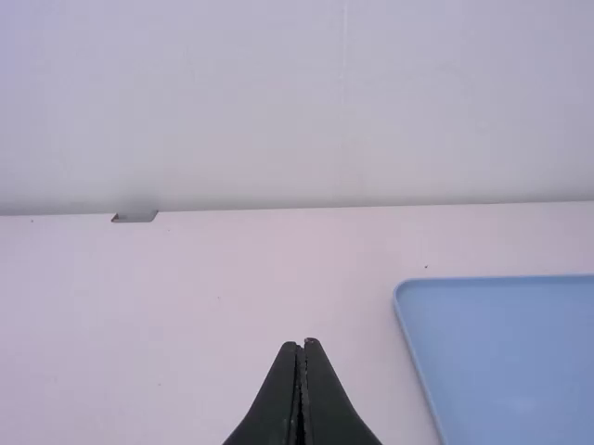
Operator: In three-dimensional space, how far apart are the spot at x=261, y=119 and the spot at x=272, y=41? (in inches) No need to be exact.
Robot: 4in
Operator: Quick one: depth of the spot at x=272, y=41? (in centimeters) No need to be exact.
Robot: 49cm
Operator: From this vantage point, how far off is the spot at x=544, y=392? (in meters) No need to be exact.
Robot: 0.29m
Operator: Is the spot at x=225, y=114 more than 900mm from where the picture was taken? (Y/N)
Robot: N
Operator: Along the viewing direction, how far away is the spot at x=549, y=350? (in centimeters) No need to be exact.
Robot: 33cm
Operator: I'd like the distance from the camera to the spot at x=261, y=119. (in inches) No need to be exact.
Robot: 21in
